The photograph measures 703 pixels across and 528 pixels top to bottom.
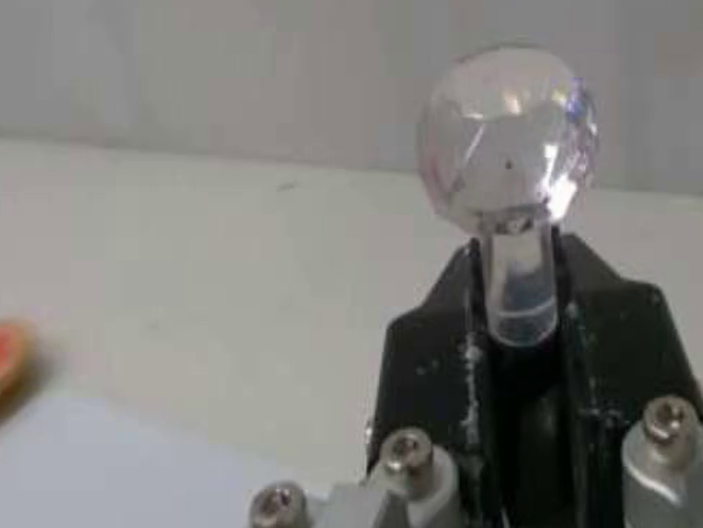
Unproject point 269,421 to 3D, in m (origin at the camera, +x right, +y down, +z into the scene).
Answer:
(-0.037, 0.056, 0.350)

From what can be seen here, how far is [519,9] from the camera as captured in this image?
1.301ft

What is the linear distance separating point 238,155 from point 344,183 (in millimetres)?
109

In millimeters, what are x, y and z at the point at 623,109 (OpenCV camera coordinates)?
(161, -68, 389)

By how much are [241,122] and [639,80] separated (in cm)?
31.1

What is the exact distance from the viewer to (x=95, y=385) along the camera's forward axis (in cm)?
40.3

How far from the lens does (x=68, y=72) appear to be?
654 mm

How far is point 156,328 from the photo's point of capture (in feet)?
1.416

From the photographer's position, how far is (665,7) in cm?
35.0

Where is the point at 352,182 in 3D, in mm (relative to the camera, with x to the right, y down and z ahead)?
(3, -45, 510)

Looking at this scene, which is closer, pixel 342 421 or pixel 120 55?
pixel 342 421

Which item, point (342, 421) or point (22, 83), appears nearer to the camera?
point (342, 421)

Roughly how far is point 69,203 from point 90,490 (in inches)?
11.18

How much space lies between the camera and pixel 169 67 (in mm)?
582

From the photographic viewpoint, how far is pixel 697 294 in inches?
13.12

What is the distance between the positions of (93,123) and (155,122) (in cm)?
8.0

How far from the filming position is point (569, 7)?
1.247 feet

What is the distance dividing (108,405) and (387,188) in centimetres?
20.4

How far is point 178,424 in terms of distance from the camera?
36.5 cm

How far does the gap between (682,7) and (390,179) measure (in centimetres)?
22.4
